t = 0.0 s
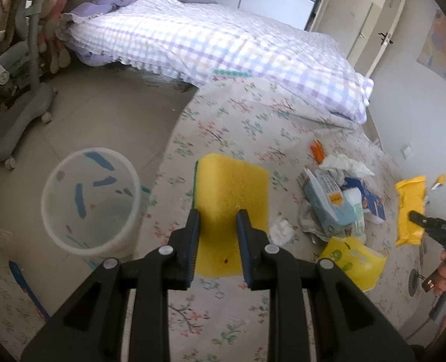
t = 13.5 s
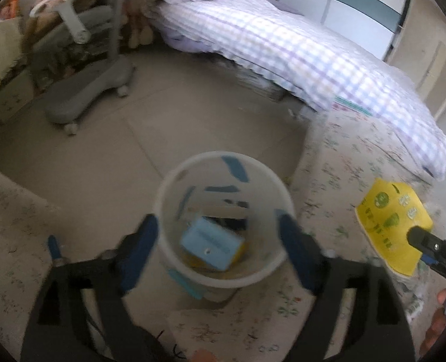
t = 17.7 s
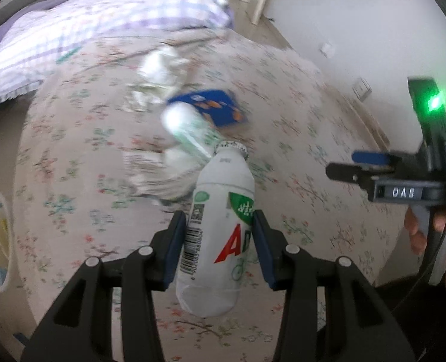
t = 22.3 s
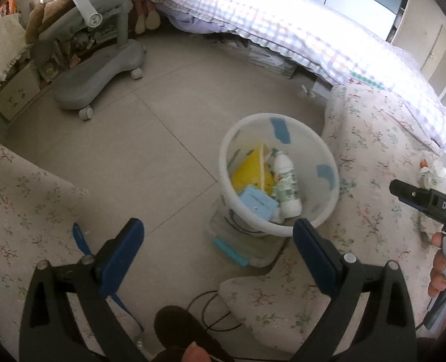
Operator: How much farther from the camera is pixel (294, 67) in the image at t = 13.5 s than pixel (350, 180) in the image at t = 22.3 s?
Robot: 216 millimetres
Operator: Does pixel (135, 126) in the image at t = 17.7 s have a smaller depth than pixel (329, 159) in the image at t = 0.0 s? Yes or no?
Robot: Yes
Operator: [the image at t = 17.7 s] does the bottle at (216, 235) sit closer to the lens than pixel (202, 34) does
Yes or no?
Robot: Yes
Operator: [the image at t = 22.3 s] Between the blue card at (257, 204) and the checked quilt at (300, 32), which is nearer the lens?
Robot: The blue card
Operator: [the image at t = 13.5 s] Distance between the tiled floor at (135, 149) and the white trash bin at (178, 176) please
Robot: About 460 millimetres
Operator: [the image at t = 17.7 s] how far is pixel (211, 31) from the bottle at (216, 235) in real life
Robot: About 396 millimetres
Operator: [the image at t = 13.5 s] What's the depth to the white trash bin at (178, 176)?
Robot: About 240 millimetres
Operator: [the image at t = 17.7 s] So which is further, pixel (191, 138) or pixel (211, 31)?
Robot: Pixel (211, 31)
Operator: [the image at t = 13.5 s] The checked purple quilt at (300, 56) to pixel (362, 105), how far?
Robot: About 235 millimetres
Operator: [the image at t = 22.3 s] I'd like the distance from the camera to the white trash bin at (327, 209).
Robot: About 219 millimetres
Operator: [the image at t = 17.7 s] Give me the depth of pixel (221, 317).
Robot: About 147 millimetres
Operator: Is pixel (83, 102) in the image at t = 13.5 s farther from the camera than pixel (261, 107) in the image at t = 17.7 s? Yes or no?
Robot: Yes
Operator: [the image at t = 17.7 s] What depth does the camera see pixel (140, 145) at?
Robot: About 208 millimetres
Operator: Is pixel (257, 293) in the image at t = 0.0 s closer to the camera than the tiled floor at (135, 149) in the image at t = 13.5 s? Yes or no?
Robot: Yes
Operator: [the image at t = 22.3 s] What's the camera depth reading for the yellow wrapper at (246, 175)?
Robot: About 323 millimetres
